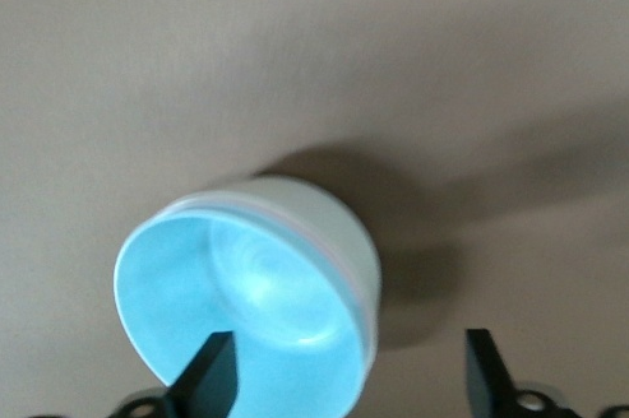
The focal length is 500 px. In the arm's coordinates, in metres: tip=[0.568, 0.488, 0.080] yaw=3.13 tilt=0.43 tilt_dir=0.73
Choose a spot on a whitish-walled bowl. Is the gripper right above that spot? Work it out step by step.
Whitish-walled bowl: at (350, 242)
Where the gripper would land: (370, 309)
Offset right in the picture ≈ -0.018 m
Offset up in the picture ≈ 0.010 m
Picture right, in the arm's axes = (cos(yaw), sin(yaw)) = (cos(3.13), sin(3.13)) = (-1.000, 0.012)
Picture up, in the arm's axes = (-sin(yaw), cos(yaw)) = (-0.012, -1.000)
Move = offset right × picture right + offset up × picture up = -0.018 × (-1.000, 0.012) + 0.010 × (-0.012, -1.000) = (0.018, -0.010) m
Target = tip + move = (0.568, 0.488) + (0.018, -0.010) = (0.586, 0.478) m
Length of the move = √(0.018² + (-0.010)²) = 0.021 m
Lined up (within 0.02 m)? 0.021 ≥ 0.02, so no
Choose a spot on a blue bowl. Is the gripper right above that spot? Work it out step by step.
Blue bowl: at (246, 325)
Where the gripper would land: (370, 309)
Offset right in the picture ≈ -0.074 m
Offset up in the picture ≈ -0.047 m
Picture right, in the arm's axes = (cos(yaw), sin(yaw)) = (cos(3.13), sin(3.13)) = (-1.000, 0.012)
Picture up, in the arm's axes = (-sin(yaw), cos(yaw)) = (-0.012, -1.000)
Move = offset right × picture right + offset up × picture up = -0.074 × (-1.000, 0.012) + (-0.047) × (-0.012, -1.000) = (0.075, 0.046) m
Target = tip + move = (0.568, 0.488) + (0.075, 0.046) = (0.643, 0.534) m
Length of the move = √(0.075² + 0.046²) = 0.088 m
Lined up (within 0.02 m)? 0.088 ≥ 0.02, so no
